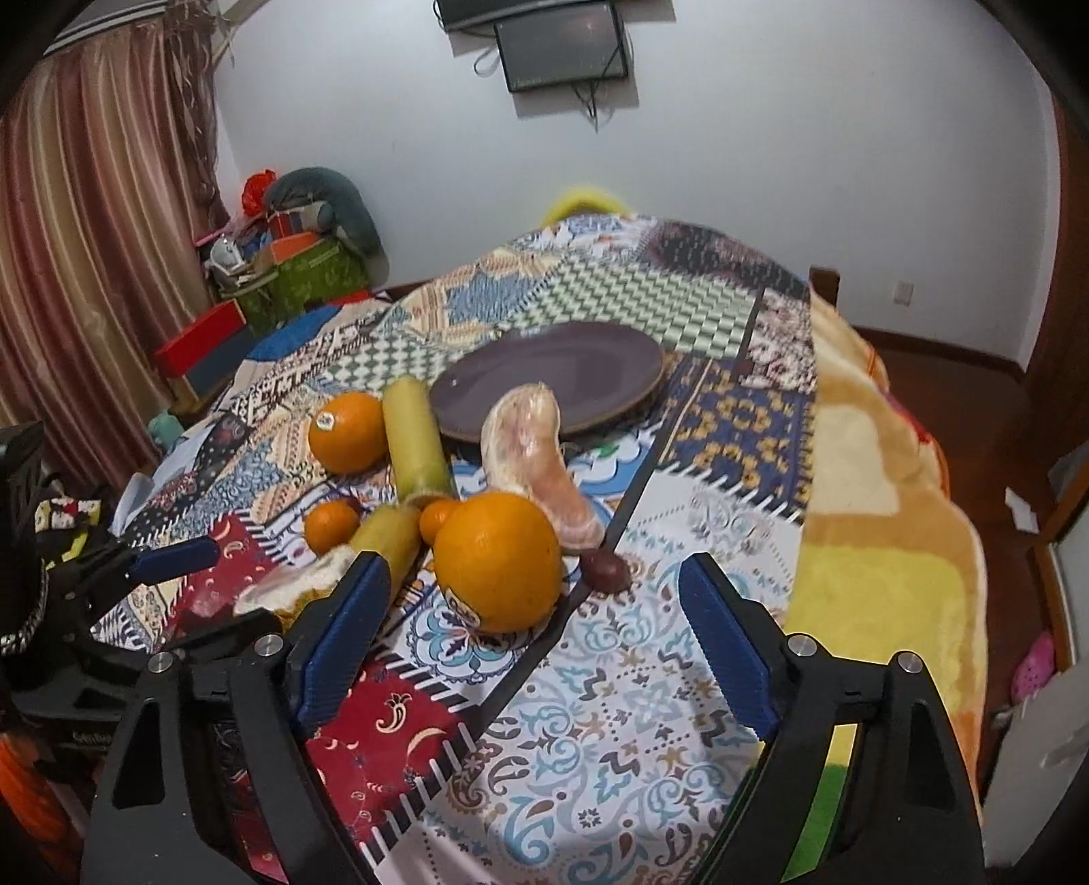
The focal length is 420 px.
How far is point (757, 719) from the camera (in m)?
0.06
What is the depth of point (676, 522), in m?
0.21
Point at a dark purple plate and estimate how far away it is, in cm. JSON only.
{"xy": [599, 369], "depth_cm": 33.6}
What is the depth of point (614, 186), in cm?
119.9
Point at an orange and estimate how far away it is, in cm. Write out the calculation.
Location: (497, 548)
Endpoints: (467, 500), (530, 626)
Size in pixels = √((530 − 467)² + (626 − 500)²) = 141 px
Physical size ≈ 5.9 cm
Distance = focal length × physical size / size in pixels = 420 × 5.9 / 141 = 17.6 cm
